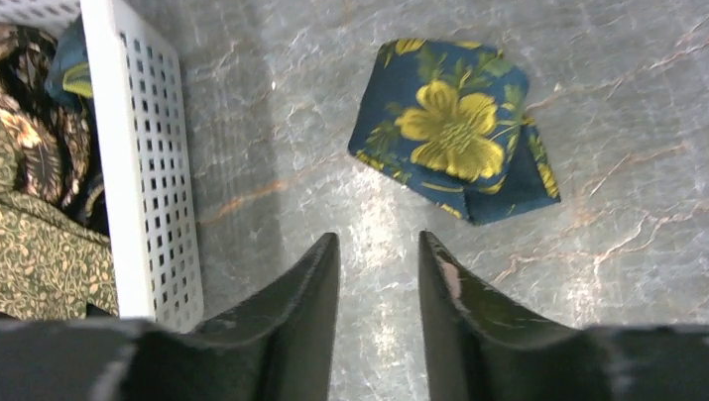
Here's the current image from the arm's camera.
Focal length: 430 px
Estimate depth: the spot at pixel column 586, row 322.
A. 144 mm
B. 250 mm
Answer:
B. 250 mm
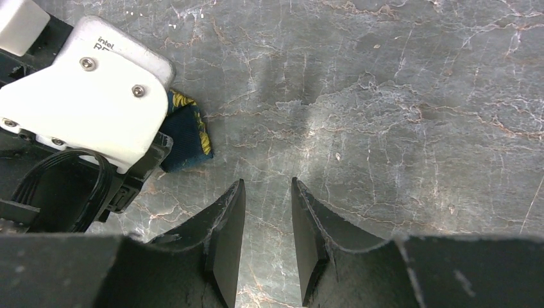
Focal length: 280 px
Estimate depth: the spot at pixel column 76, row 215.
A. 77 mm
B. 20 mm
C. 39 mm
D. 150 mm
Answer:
D. 150 mm
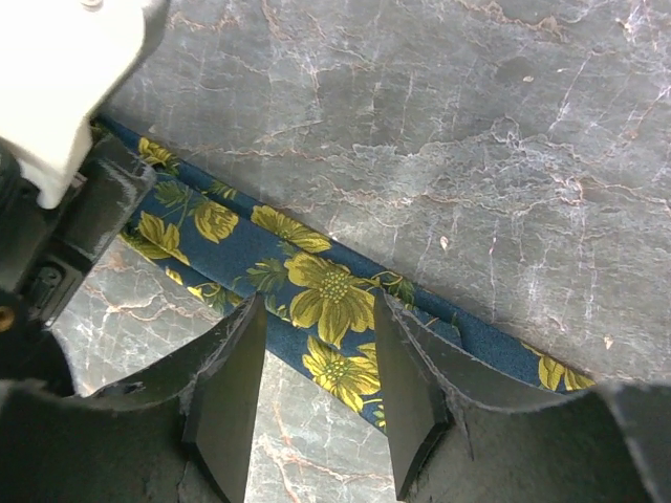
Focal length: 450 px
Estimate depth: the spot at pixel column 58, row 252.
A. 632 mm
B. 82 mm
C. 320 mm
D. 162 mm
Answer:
D. 162 mm
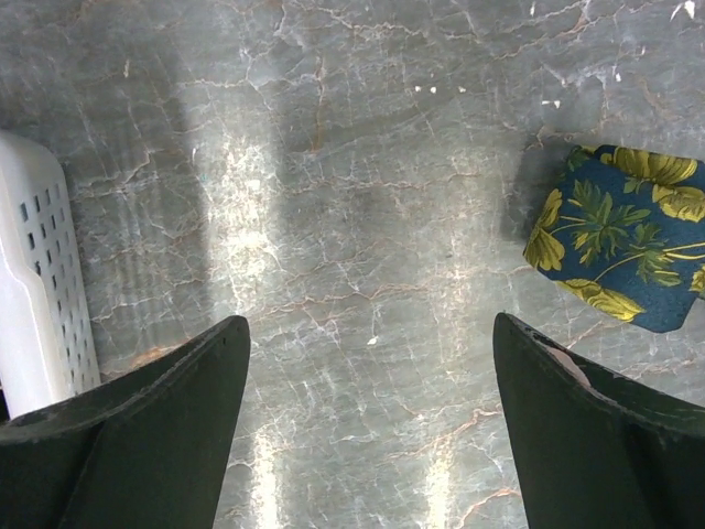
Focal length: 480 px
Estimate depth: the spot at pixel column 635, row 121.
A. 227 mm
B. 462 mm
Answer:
A. 227 mm
